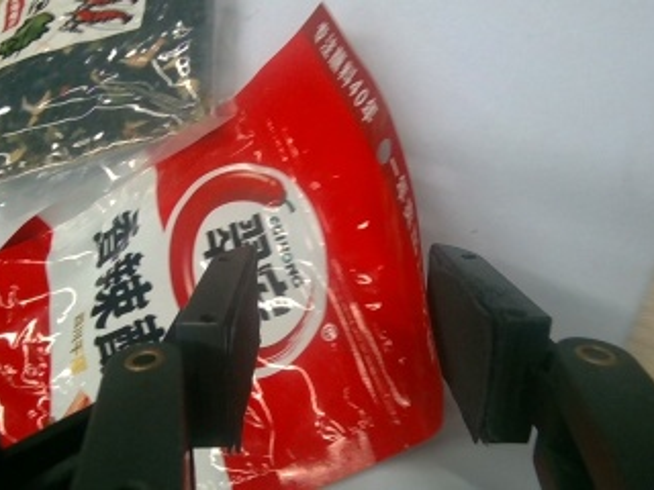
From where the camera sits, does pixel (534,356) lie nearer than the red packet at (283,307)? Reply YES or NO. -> YES
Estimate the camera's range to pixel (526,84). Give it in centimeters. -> 15.6 centimeters
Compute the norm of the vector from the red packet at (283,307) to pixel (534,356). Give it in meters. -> 0.096 meters
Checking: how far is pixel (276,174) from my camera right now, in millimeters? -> 169 millimeters
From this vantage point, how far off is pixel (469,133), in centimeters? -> 15.6 centimeters
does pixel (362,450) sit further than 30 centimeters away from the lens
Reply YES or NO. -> NO
